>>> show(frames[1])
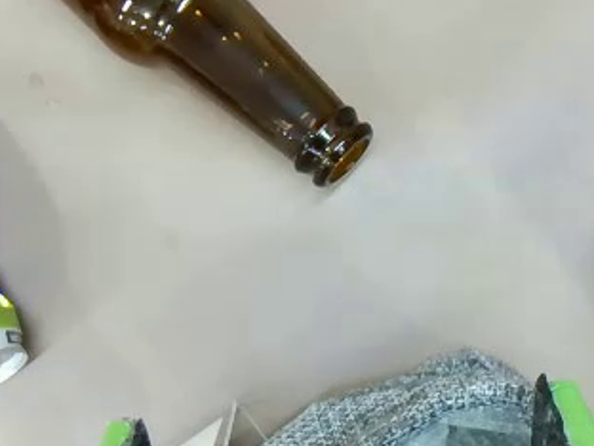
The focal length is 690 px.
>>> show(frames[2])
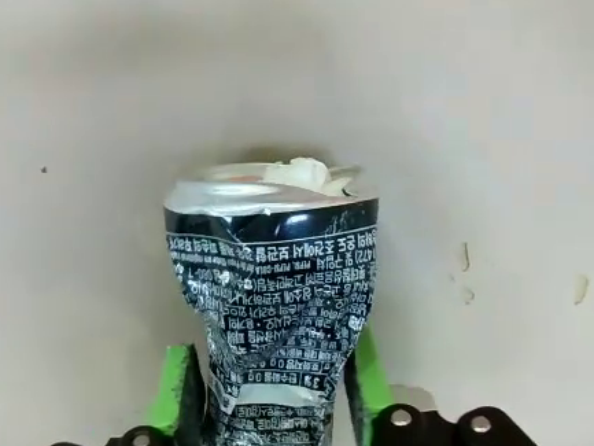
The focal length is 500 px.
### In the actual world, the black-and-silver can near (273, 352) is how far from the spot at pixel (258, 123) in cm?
7.4

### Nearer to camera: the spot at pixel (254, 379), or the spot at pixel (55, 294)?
spot at pixel (254, 379)

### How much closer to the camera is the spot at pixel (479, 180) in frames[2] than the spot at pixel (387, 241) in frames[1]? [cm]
7.4

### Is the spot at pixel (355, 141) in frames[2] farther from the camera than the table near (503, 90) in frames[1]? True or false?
False.

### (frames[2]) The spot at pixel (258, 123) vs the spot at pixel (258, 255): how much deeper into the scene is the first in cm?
4.2

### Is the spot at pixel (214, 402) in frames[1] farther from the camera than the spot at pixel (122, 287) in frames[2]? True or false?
True.

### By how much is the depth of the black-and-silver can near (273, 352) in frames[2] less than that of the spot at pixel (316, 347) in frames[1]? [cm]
12.1

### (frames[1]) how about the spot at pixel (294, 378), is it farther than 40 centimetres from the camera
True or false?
False.

